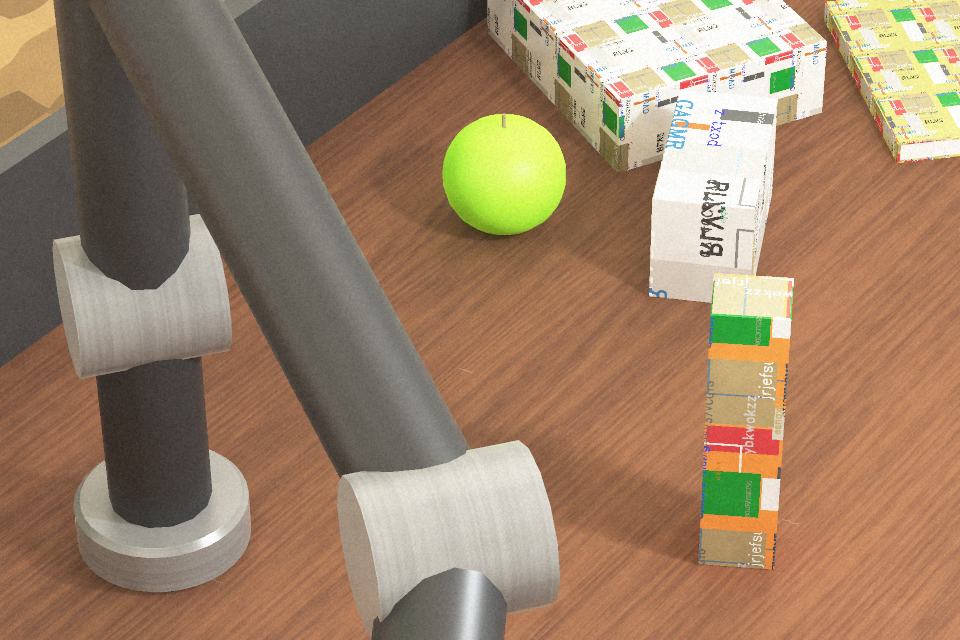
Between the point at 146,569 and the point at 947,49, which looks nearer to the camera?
the point at 146,569

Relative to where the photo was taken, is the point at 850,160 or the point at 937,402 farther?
the point at 850,160

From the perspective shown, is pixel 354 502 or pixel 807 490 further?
pixel 807 490

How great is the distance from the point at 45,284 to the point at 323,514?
26.2 centimetres

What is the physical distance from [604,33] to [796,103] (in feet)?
0.48

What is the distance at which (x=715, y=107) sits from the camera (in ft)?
6.73

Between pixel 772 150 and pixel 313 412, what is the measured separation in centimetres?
69.5

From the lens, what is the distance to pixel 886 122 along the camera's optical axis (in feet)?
7.06

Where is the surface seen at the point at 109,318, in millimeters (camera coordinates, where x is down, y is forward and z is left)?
(-1, 1680, 204)

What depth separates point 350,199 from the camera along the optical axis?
2109mm

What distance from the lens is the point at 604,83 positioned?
2.11 metres

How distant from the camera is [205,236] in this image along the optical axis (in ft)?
5.58

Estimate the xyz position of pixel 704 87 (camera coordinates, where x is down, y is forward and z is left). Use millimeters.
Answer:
(-161, 2122, -156)

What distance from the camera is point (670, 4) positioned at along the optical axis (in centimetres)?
218.9

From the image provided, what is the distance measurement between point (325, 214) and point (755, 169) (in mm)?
579

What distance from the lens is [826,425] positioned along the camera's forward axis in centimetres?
191.3

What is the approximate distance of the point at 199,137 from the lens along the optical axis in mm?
1490
